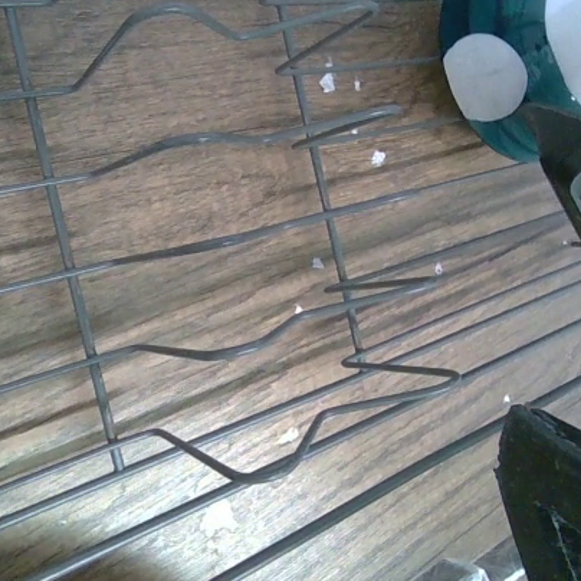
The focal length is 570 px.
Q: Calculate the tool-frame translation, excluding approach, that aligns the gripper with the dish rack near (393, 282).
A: right by 7.6 centimetres and down by 6.2 centimetres
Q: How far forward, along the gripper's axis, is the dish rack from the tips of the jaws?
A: 16.7 centimetres
